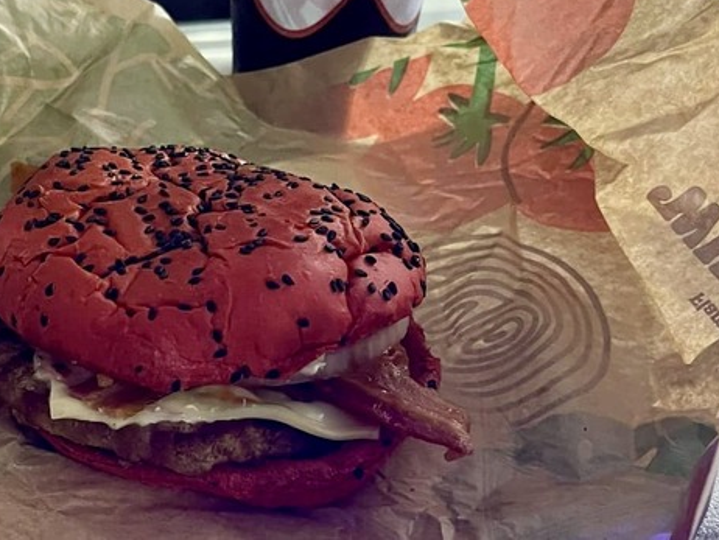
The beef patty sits forty-seven centimetres from the camera.
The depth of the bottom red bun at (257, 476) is forty-six centimetres.
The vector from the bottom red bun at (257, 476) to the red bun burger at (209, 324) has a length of four centimetres.
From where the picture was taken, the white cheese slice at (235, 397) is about forty-seven centimetres away.
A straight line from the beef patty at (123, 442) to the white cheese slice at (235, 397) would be three centimetres long.
